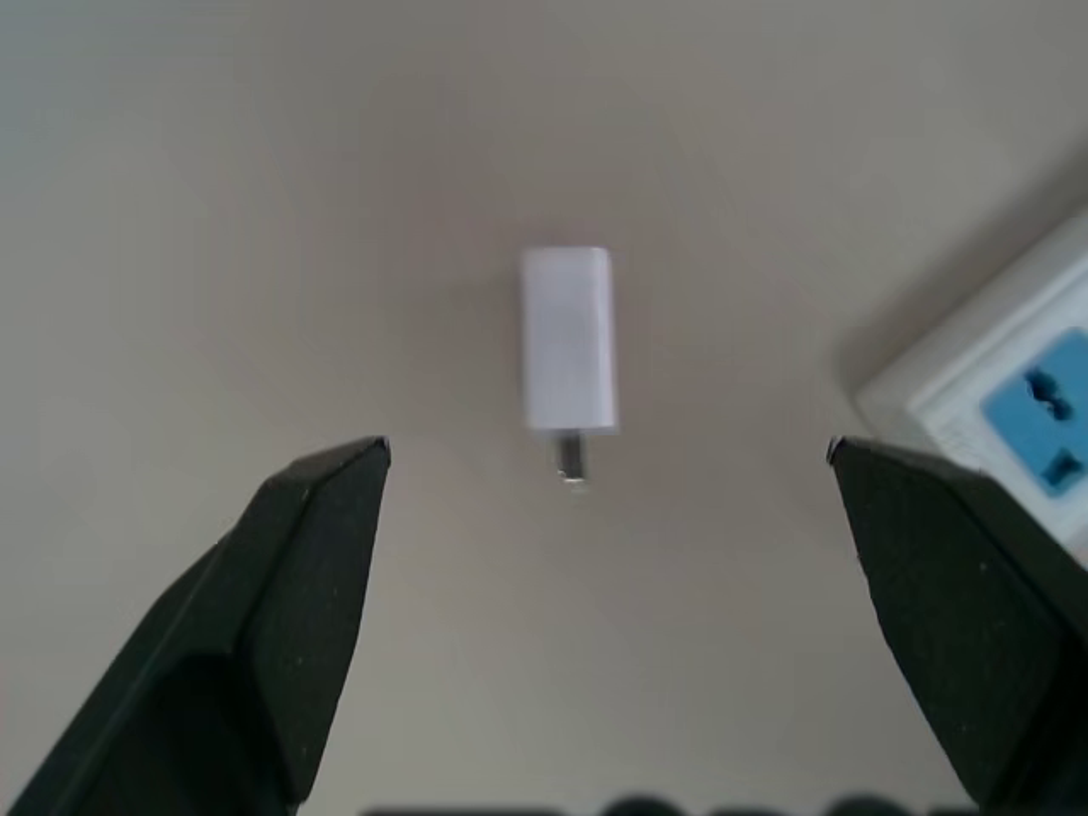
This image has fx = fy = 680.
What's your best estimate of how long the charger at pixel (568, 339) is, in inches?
It comes to about 2.7 inches.
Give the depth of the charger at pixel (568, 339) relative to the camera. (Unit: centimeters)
Close to 17.8 centimeters.
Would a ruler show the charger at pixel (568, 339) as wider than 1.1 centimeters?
yes
